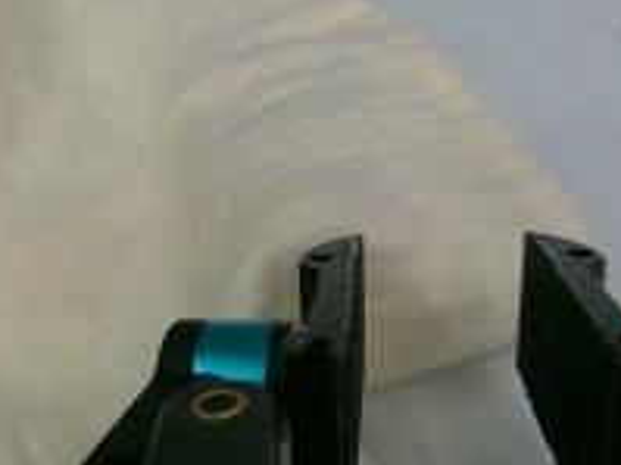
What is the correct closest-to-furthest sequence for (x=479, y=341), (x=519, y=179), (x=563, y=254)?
1. (x=563, y=254)
2. (x=479, y=341)
3. (x=519, y=179)

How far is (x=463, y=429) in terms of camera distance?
13.3cm

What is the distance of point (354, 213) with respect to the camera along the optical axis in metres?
0.136

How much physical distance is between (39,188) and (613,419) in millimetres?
157

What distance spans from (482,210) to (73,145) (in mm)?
111

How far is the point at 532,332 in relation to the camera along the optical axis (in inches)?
3.89

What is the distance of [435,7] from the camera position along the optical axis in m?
0.204

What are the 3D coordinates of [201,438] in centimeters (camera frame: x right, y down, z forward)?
(-1.0, 1.9, 6.4)

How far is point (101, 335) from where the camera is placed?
0.159 meters

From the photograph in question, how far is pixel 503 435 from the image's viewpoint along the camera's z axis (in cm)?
13.0

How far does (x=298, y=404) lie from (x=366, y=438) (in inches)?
2.69

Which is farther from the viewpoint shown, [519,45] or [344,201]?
[519,45]

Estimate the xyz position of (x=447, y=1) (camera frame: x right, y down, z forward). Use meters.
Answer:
(0.042, -0.069, 0.204)

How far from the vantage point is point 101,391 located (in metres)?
0.150

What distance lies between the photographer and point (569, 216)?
14.9 cm

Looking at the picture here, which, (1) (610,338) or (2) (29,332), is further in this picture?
(2) (29,332)

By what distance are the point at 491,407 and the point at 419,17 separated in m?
0.121

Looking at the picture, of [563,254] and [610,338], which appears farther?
[563,254]

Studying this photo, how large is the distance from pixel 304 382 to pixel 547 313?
0.038 meters

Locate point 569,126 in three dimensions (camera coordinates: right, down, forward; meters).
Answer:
(0.066, -0.027, 0.168)

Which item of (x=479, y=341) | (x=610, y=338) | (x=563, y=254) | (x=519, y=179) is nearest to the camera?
(x=610, y=338)

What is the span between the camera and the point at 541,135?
0.552 ft

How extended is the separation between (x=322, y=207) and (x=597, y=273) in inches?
2.36
